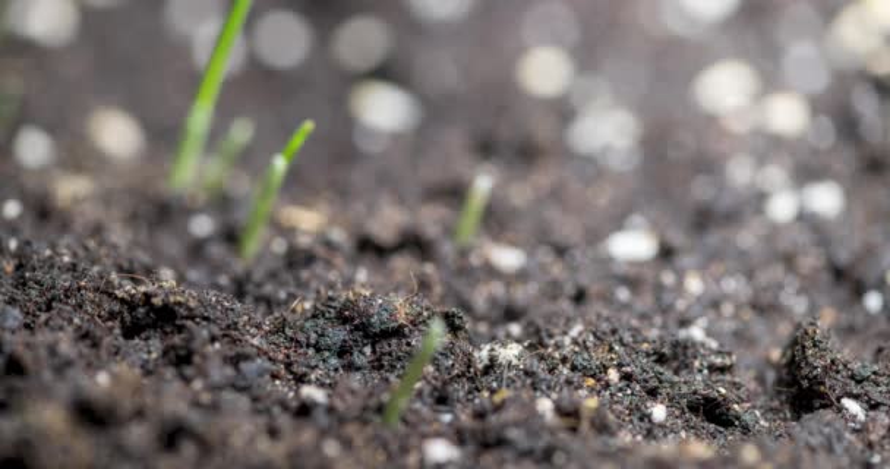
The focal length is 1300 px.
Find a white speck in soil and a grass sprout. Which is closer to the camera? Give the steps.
White speck in soil: pixel (384, 106), depth ≈ 14.8 cm
Grass sprout: pixel (271, 192), depth ≈ 11.3 cm
Comparison: 11.3 < 14.8
Answer: grass sprout
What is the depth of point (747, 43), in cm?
14.7
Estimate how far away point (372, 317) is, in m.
0.10
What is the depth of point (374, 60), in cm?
15.2
